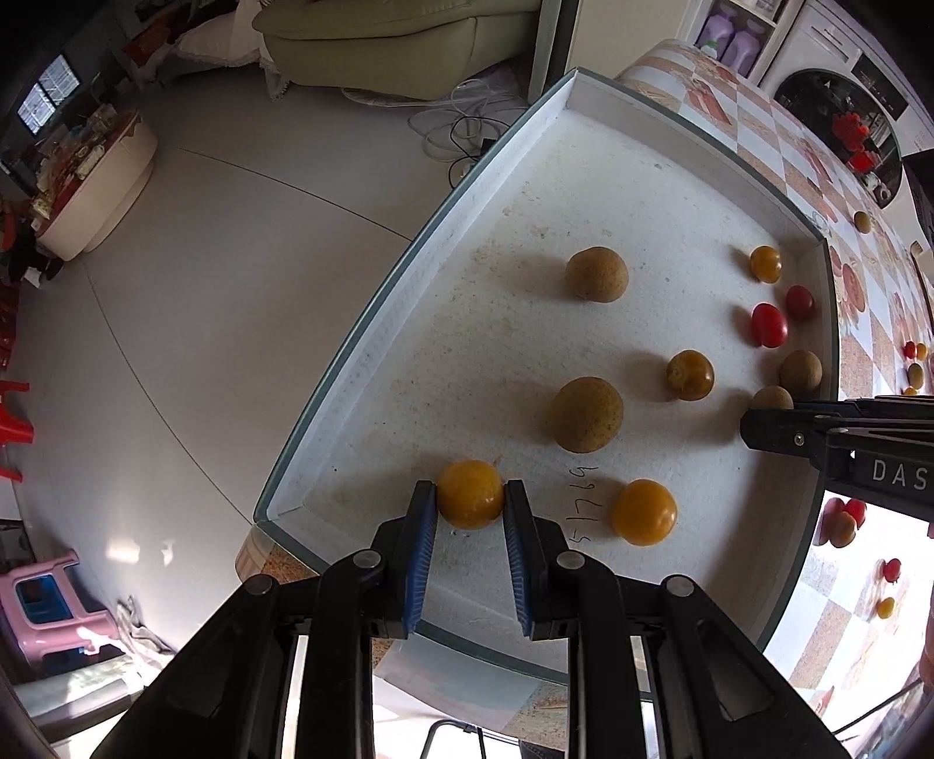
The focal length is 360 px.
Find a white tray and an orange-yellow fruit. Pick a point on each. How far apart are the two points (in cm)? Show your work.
White tray: at (452, 367), depth ≈ 14.1 cm
Orange-yellow fruit: at (471, 496), depth ≈ 11.1 cm
Difference in the image plane ≈ 4.4 cm
Depth difference = 14.1 - 11.1 = 3.0 cm
Distance = sqrt(difference in the image plane^2 + depth difference^2) = sqrt(4.4^2 + 3.0^2) = 5.3 cm
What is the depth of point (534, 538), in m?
0.089
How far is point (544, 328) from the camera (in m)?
0.145
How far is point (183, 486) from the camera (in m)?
0.682
